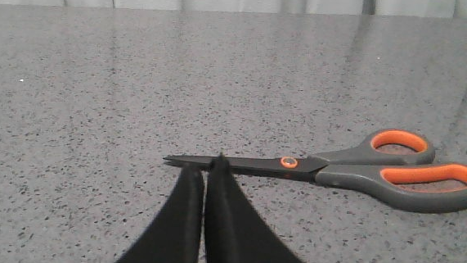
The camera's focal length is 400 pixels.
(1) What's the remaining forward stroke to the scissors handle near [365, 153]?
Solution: approximately 14.1 centimeters
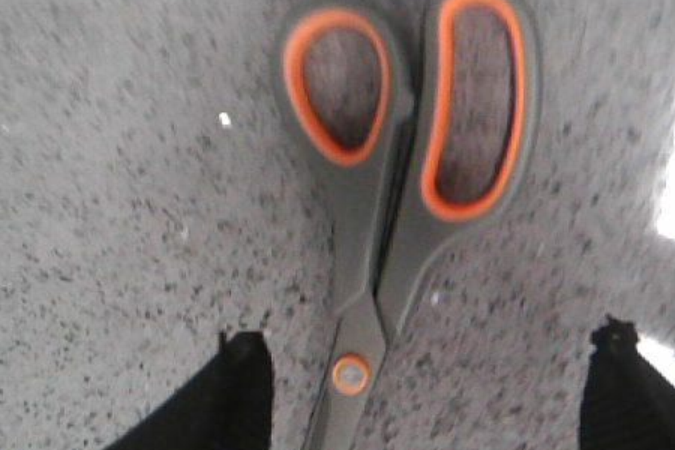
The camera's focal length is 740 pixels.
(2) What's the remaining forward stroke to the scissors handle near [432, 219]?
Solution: approximately 9.3 centimeters
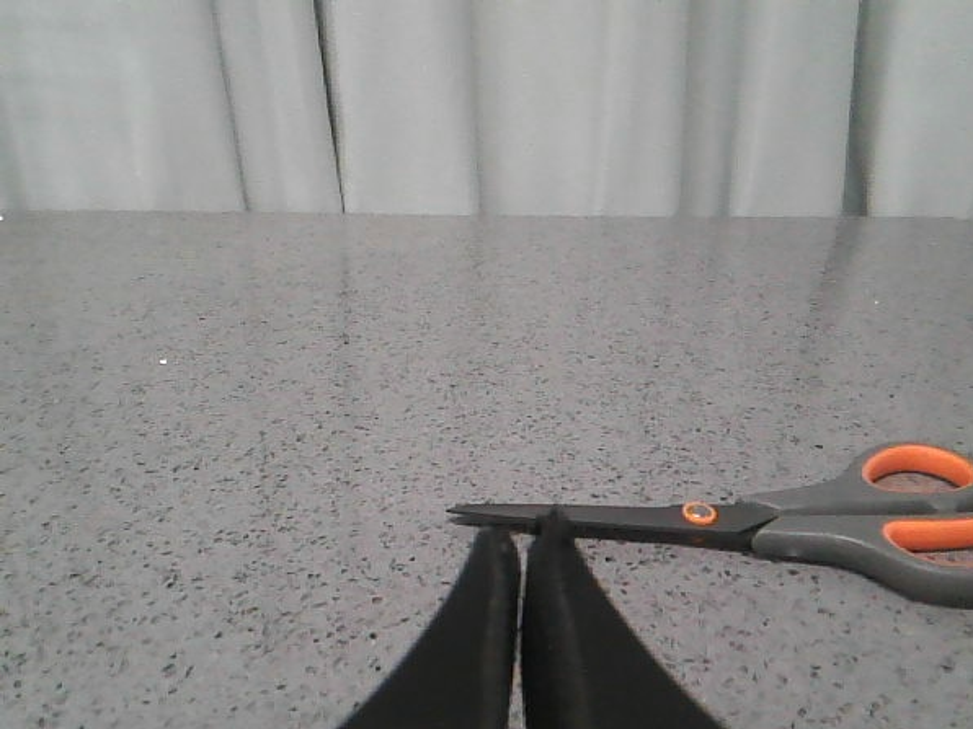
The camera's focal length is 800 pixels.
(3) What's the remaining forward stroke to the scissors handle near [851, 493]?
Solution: approximately 14.1 centimeters
